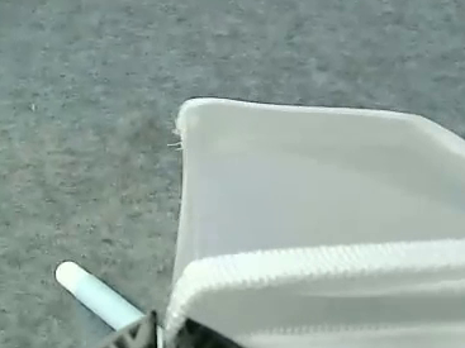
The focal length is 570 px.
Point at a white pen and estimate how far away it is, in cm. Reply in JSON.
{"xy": [98, 298], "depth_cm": 25.0}
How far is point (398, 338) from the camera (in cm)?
14.8
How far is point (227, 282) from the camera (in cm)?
13.6
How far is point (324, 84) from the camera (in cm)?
35.5
